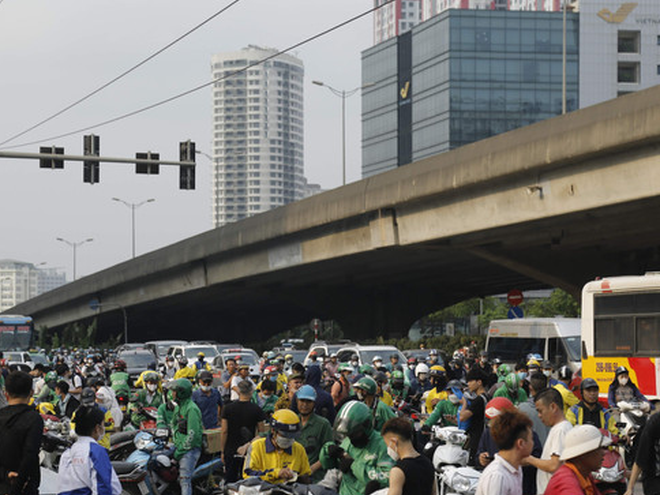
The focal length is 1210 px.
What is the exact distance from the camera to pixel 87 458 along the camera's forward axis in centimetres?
771

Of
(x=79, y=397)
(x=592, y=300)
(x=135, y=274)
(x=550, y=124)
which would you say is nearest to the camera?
(x=79, y=397)

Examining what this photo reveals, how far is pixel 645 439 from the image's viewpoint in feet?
31.7

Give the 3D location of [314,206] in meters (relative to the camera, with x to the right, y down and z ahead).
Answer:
(-0.60, -1.55, 46.02)

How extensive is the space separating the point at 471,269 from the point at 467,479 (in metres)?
47.3

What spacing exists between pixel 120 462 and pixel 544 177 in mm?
22310

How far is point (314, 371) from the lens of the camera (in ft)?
61.8

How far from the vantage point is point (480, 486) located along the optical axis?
6235 mm

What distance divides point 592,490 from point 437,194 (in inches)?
1282

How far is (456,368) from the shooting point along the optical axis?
2840 centimetres

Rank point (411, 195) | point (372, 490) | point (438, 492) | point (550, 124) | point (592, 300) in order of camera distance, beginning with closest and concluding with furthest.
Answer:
point (372, 490)
point (438, 492)
point (592, 300)
point (550, 124)
point (411, 195)

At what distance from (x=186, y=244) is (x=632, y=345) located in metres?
37.8

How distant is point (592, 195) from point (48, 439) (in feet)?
68.8

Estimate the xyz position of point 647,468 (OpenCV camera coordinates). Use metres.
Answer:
(2.55, 1.78, 9.70)

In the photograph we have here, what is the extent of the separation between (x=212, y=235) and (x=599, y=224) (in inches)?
913

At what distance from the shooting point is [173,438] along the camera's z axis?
14.4 metres

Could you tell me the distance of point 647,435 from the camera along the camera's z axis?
9640mm

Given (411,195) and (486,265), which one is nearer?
(411,195)

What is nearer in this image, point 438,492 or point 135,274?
point 438,492

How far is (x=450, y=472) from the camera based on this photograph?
9.38m

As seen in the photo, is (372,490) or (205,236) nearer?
(372,490)

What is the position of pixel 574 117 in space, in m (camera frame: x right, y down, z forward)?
(6.37, -3.37, 31.52)

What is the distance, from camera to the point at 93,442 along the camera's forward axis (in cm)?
783
